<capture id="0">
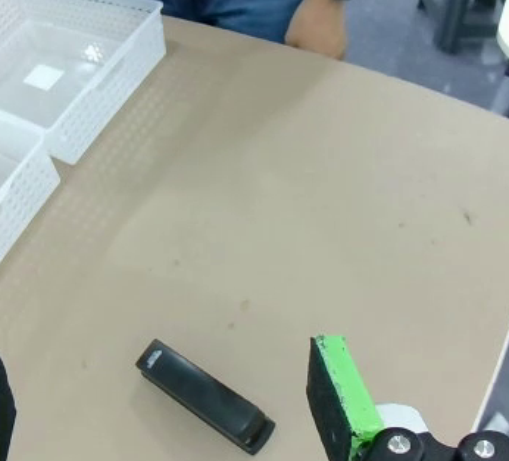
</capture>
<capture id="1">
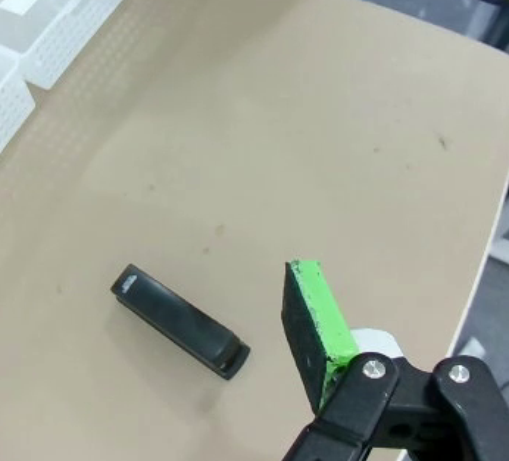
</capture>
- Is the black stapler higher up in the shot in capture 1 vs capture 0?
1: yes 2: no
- 1
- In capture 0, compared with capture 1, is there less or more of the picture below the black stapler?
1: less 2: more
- 1
